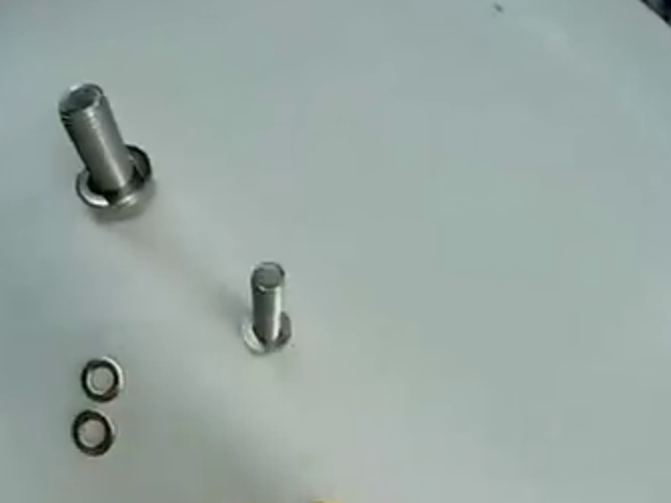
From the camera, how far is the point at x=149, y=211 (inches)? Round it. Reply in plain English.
From where the picture was taken, the point at x=149, y=211 is about 7 in away.

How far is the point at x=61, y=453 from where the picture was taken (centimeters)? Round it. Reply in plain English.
From the lens, the point at x=61, y=453 is about 13 cm away.

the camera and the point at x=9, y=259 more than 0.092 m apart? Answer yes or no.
Yes

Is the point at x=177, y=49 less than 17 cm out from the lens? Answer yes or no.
No

